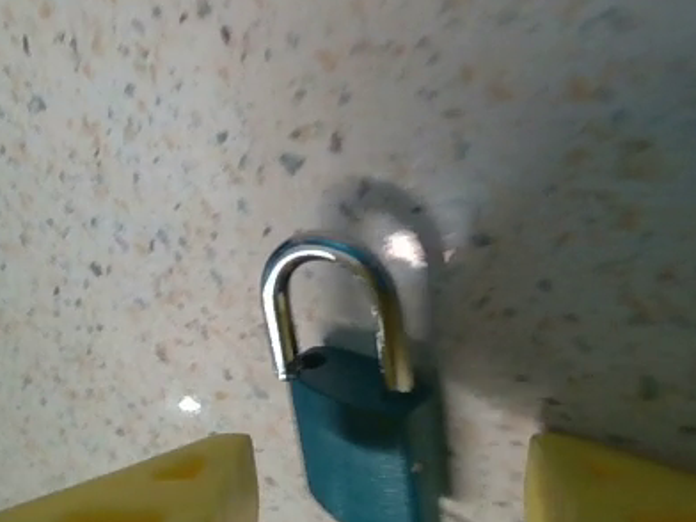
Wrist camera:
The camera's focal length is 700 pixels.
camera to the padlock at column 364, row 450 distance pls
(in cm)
About 10.0 cm

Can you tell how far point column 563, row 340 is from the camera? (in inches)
About 3.3 in

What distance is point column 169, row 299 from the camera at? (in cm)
About 13.9 cm

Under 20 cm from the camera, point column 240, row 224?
Yes

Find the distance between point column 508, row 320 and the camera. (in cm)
About 8.9 cm

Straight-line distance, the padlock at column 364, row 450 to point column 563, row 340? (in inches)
About 1.3 in

